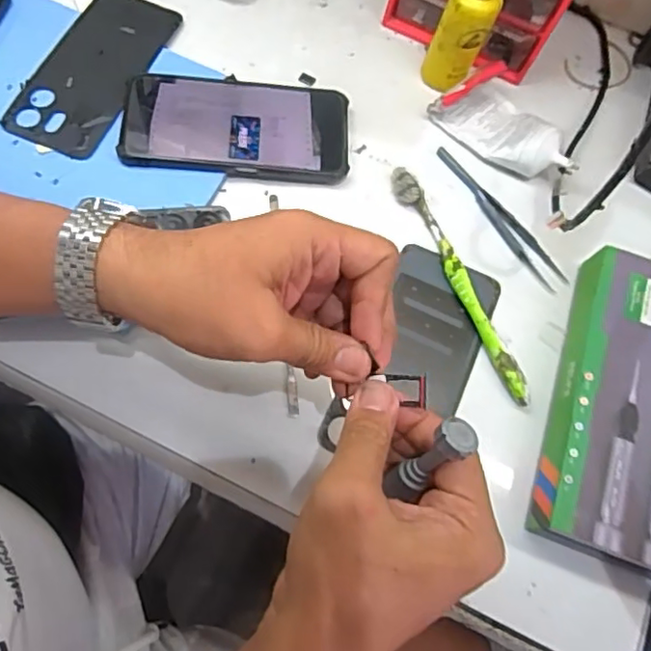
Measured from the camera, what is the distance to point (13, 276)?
0.896 feet

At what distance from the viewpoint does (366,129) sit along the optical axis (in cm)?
47.1

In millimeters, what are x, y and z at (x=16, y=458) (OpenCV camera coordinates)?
(-250, 108, 455)

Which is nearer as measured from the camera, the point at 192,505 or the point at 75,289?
the point at 75,289

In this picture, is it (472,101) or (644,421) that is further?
(472,101)

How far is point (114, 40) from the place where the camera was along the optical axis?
0.451 meters

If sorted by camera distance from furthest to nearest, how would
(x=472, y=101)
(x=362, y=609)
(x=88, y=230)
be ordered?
(x=472, y=101) → (x=88, y=230) → (x=362, y=609)

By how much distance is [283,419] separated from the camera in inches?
14.91

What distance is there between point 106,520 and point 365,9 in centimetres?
48.9

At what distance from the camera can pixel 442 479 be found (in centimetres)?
27.9

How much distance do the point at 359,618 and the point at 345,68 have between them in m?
0.408

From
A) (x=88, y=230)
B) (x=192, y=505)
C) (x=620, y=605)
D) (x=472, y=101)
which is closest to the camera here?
(x=88, y=230)

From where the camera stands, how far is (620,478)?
0.366 m

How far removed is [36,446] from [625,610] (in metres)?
0.435

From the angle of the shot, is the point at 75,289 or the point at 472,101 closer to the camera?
the point at 75,289

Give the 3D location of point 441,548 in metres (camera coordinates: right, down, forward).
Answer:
(0.045, 0.091, 0.250)

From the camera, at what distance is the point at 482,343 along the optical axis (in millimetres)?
416

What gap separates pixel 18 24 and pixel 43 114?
0.089m

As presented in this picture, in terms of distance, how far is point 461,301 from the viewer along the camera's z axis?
1.390 feet

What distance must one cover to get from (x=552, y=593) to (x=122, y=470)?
0.360 m

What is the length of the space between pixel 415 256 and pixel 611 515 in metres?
0.199

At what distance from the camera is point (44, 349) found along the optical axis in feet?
1.210

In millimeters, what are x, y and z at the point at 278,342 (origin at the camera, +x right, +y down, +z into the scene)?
(-22, 8, 263)
